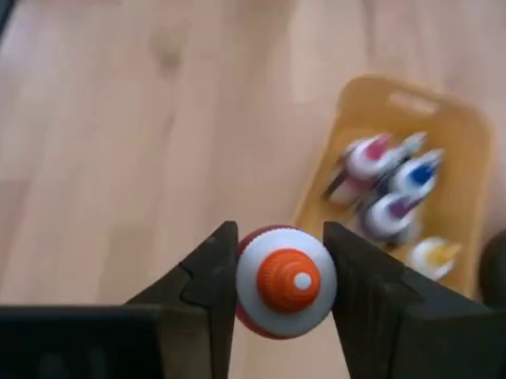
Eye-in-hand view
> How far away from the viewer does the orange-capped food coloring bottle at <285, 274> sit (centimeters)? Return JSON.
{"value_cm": 8.1}
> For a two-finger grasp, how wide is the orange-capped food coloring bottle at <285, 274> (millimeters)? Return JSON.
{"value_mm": 26}
